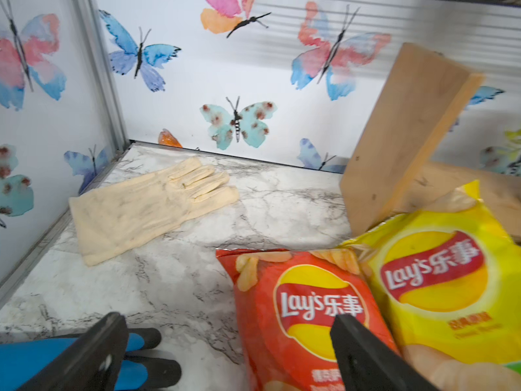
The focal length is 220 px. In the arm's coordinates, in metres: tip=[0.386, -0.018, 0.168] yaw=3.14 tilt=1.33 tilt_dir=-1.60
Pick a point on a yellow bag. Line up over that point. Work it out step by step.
Yellow bag: at (452, 278)
Going straight down, the gripper lands: below the image
Error right in the image ≈ 0.197 m
Error up in the image ≈ 0.060 m
Image right, in the arm's axes = (cos(yaw), sin(yaw)) = (cos(3.14), sin(3.14)) = (-1.000, 0.002)
Image up, in the arm's axes = (-sin(yaw), cos(yaw)) = (-0.002, -1.000)
Move = error right · image right + error up · image up = 0.197 · (-1.000, 0.002) + 0.060 · (-0.002, -1.000) = (-0.197, -0.060) m
Target = tip + move = (0.386, -0.018) + (-0.197, -0.060) = (0.189, -0.078) m
Distance to move = √((-0.197)² + (-0.060)²) = 0.206 m
Lined up to begin with (within 0.02 m)? 0.206 ≥ 0.02, so no
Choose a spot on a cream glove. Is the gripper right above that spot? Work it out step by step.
Cream glove: at (122, 214)
Going straight down, the gripper lands: below the image
Error right in the image ≈ -0.142 m
Error up in the image ≈ 0.193 m
Image right, in the arm's axes = (cos(yaw), sin(yaw)) = (cos(3.14), sin(3.14)) = (-1.000, 0.002)
Image up, in the arm's axes = (-sin(yaw), cos(yaw)) = (-0.002, -1.000)
Move = error right · image right + error up · image up = -0.142 · (-1.000, 0.002) + 0.193 · (-0.002, -1.000) = (0.142, -0.193) m
Target = tip + move = (0.386, -0.018) + (0.142, -0.193) = (0.528, -0.211) m
Distance to move = √(0.142² + (-0.193)²) = 0.240 m
Lined up (within 0.02 m)? 0.240 ≥ 0.02, so no
